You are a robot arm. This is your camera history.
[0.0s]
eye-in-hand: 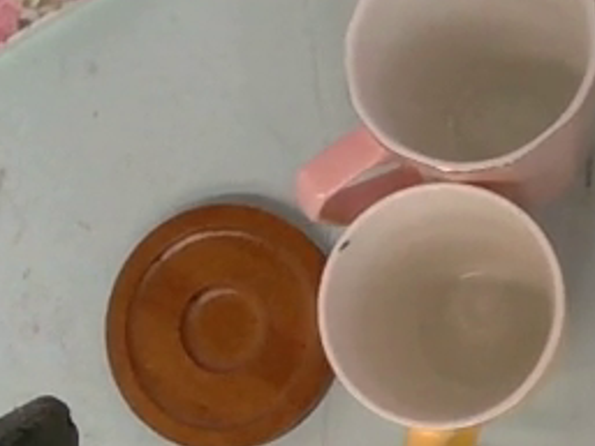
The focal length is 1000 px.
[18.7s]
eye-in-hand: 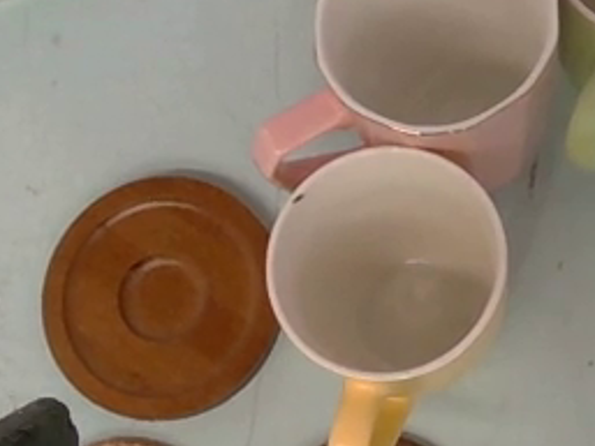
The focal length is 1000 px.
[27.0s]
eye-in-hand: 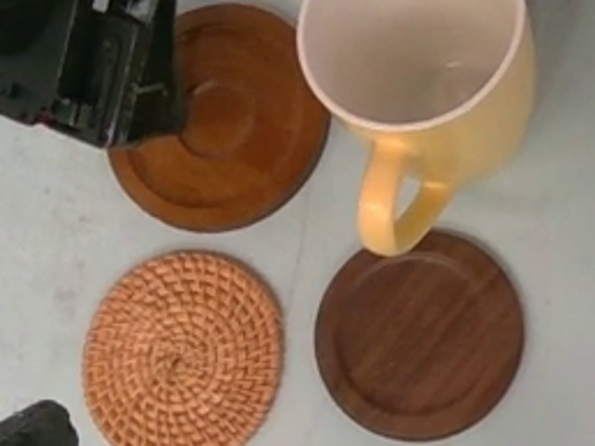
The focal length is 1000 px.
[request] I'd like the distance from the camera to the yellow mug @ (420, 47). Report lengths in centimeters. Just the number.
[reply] 41.8
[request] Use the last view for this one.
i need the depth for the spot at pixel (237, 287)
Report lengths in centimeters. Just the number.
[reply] 45.1
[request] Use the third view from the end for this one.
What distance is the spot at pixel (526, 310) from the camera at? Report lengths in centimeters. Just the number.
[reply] 39.4
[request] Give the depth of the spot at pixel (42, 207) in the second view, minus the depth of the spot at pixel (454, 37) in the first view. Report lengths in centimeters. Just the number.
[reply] 11.9
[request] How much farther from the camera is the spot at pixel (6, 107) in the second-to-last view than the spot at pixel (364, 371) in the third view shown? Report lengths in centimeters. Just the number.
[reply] 7.9
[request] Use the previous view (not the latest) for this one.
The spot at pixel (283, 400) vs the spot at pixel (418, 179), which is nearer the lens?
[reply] spot at pixel (418, 179)
